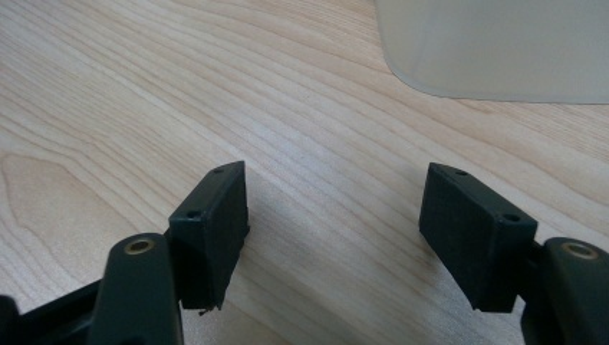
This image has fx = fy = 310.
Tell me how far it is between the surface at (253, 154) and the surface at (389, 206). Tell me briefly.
Looks like 54 mm.
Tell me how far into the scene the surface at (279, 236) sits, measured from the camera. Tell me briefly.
Maybe 105 mm.
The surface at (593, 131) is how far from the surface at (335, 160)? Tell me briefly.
107 mm or so.
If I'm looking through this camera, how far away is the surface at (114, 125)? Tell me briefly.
Around 129 mm.
